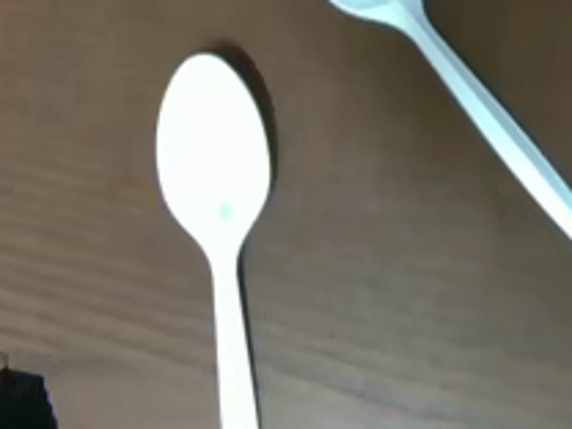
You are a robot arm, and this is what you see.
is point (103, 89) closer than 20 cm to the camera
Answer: no
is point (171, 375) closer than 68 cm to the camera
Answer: yes
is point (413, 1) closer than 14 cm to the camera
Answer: no
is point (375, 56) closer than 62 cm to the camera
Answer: yes
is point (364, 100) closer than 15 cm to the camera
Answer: no
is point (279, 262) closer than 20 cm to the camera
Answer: no
